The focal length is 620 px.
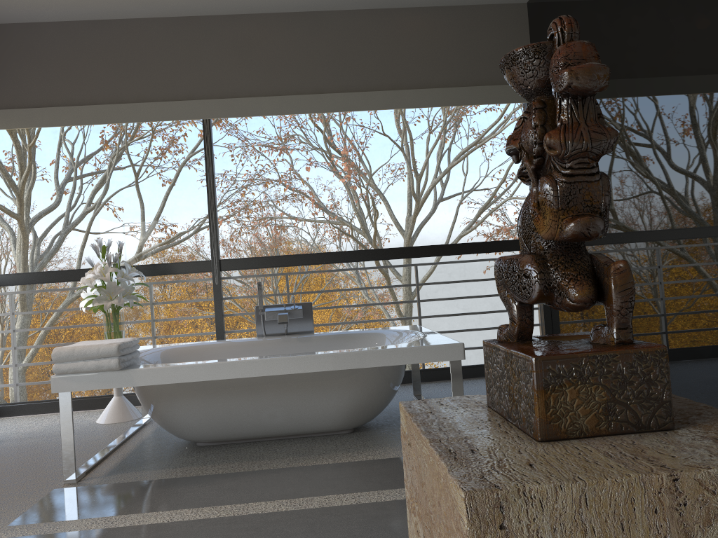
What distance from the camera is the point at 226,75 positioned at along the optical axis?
4.87 metres

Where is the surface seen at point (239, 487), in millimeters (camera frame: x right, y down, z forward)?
(-508, 957, 2640)

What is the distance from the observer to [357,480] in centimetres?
262

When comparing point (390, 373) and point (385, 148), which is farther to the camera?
point (385, 148)

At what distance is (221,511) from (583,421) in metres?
2.15

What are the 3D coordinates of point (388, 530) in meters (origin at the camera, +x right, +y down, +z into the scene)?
(0.10, 0.90, 2.08)

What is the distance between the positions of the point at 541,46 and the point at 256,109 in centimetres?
451

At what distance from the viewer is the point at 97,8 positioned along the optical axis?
4632 millimetres

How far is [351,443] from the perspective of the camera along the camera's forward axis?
127 inches

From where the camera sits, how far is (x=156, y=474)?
9.59ft

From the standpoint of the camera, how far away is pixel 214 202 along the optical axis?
15.9 ft

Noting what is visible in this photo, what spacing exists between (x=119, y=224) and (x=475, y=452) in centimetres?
683

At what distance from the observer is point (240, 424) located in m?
3.27

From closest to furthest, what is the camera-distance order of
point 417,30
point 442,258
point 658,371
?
1. point 658,371
2. point 417,30
3. point 442,258

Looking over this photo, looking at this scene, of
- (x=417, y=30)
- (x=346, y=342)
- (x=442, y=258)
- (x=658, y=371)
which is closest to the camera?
(x=658, y=371)

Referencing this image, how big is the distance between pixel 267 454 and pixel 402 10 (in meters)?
3.61

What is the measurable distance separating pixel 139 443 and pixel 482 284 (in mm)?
4282

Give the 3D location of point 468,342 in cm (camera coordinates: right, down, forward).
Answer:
(118, 86, 670)

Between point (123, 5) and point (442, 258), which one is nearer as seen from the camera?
point (123, 5)

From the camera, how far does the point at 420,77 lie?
4975 millimetres

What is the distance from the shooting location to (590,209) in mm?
562

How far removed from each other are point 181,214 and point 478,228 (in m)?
3.25

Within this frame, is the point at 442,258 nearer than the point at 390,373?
No
